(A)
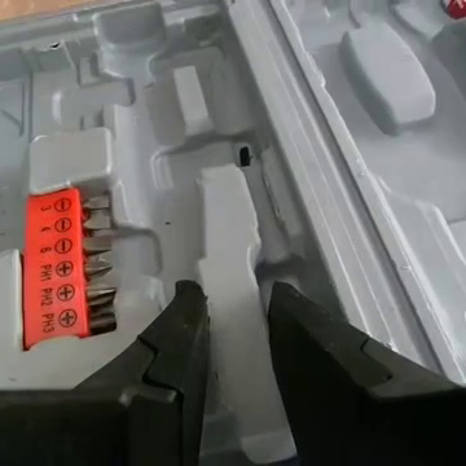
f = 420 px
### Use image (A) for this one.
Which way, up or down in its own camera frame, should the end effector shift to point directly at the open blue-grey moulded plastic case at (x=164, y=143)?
up

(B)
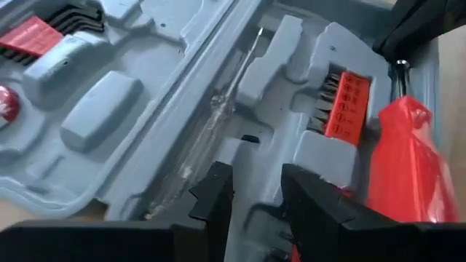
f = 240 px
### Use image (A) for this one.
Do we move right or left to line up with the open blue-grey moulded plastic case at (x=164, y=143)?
left

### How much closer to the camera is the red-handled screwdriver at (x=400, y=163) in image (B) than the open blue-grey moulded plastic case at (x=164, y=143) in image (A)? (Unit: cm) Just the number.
4

